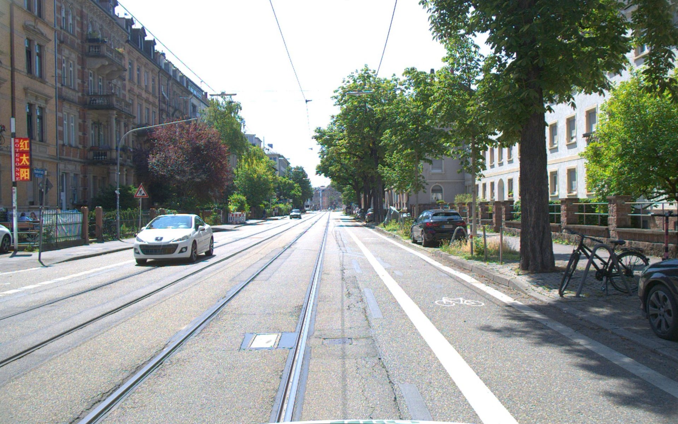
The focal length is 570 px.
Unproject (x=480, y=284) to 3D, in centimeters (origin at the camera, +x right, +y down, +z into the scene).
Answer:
(259, 139, 1087)

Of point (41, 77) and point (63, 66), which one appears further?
point (63, 66)

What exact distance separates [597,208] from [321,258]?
1263 centimetres

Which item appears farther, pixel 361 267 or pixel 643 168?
pixel 643 168

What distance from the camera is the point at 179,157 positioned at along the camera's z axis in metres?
47.9

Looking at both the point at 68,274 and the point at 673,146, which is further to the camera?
the point at 673,146

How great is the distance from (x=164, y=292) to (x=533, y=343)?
6.53 m

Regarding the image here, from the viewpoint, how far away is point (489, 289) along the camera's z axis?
1034 centimetres

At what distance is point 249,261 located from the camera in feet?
51.5

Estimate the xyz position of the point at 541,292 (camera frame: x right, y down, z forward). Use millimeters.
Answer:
(3350, 1357, 9698)

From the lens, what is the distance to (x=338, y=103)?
51551 mm

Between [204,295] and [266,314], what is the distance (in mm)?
2164

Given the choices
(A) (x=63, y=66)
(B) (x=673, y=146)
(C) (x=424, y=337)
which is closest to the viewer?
(C) (x=424, y=337)

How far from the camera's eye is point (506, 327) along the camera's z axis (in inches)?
277

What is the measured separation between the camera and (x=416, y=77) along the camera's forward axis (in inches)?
730

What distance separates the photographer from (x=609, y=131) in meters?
21.0

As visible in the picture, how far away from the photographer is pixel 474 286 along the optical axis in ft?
35.1

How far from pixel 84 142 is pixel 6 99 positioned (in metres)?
9.52

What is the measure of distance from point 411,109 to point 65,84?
23.4 metres

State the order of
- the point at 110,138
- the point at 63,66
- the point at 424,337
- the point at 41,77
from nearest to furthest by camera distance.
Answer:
the point at 424,337 < the point at 41,77 < the point at 63,66 < the point at 110,138

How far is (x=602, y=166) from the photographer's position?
22635mm

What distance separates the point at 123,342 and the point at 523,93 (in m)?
8.85

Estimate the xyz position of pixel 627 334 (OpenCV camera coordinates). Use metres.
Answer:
(3.34, 1.41, 6.73)
